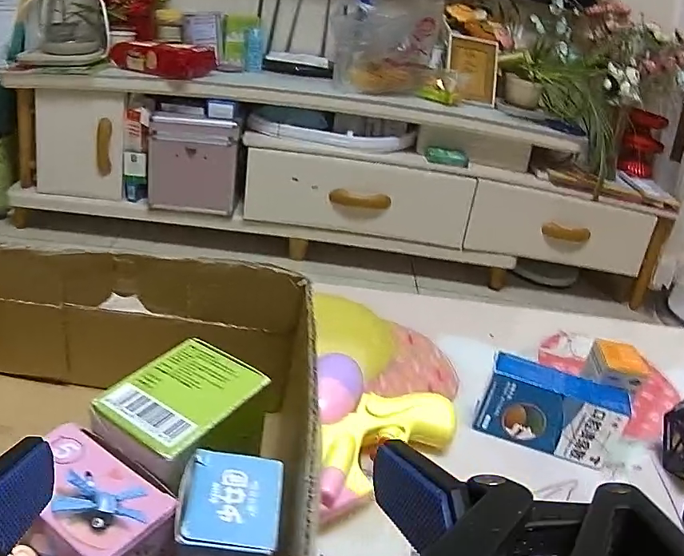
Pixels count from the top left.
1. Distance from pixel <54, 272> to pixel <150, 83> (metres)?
1.004
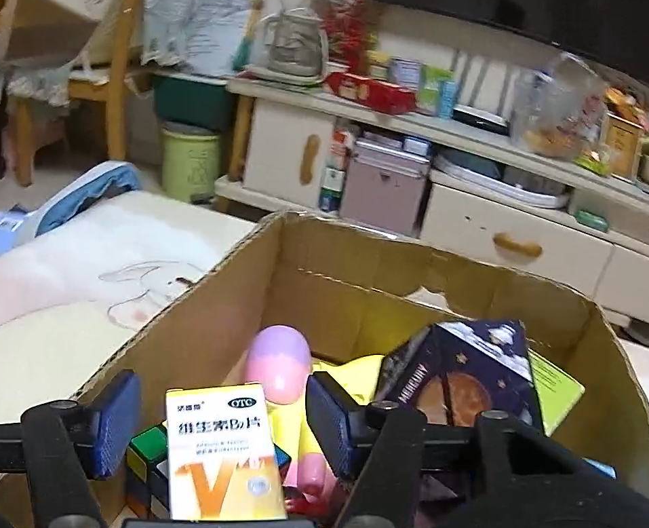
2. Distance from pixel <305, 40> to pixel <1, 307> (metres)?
1.219
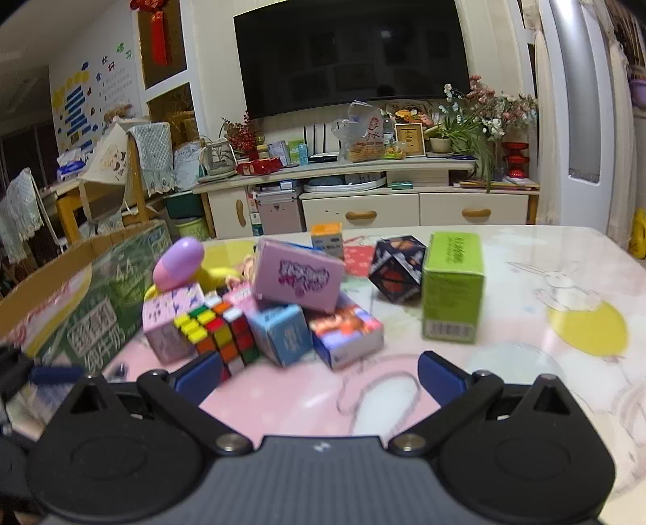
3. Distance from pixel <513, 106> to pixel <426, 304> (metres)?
1.384
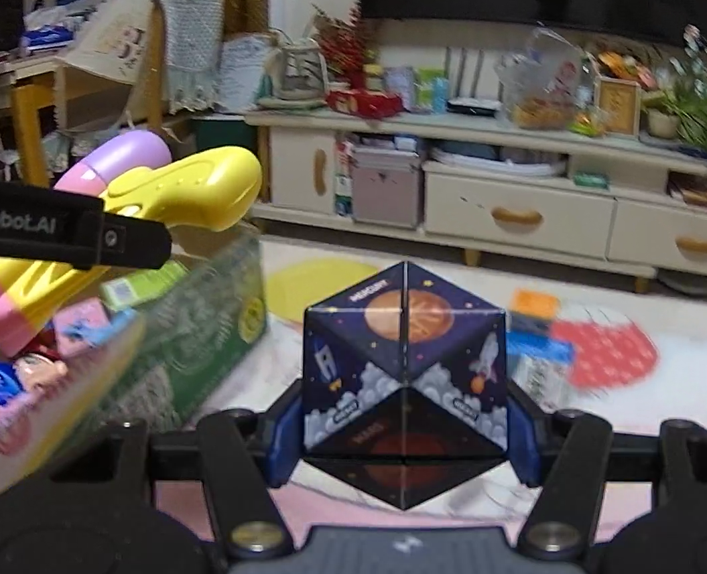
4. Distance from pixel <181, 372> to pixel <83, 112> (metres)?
1.600
